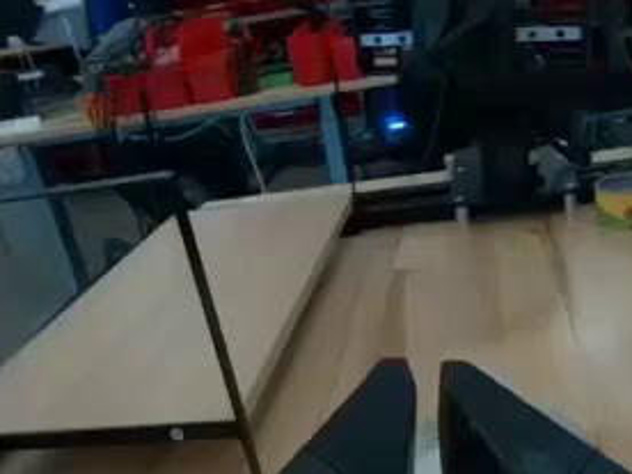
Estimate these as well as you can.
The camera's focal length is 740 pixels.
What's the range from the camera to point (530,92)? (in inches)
27.2 in
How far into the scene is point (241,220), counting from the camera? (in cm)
74.3 cm
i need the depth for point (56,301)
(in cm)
327.9 cm
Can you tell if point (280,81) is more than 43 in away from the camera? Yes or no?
Yes
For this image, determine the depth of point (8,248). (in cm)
418.6 cm
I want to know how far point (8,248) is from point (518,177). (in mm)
3935 mm
